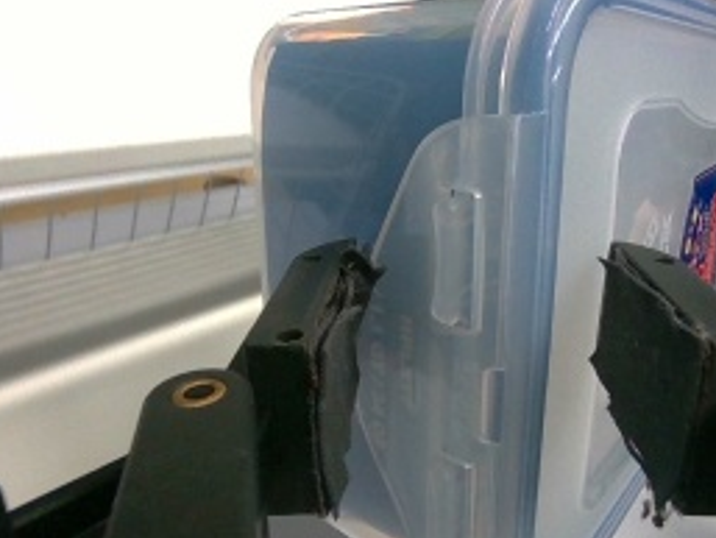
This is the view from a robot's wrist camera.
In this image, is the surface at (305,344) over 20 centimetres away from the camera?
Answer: no
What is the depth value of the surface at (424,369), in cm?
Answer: 10.6 centimetres, roughly.
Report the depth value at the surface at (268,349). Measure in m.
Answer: Around 0.076 metres.
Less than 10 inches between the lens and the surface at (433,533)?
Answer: yes
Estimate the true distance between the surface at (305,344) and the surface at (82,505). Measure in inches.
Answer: Estimated: 1.1 inches.
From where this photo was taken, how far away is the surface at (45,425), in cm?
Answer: 30.3 centimetres from the camera.
